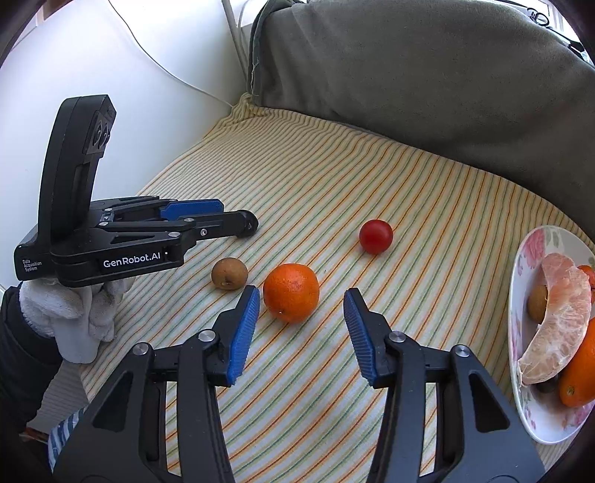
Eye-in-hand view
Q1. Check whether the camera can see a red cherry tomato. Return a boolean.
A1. true

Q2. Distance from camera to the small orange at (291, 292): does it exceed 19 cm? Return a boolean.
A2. false

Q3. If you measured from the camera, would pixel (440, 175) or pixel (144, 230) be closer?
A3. Pixel (144, 230) is nearer.

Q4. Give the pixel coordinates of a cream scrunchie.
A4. This photo doesn't show any cream scrunchie.

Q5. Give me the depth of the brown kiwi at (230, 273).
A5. Roughly 15.9 cm from the viewpoint.

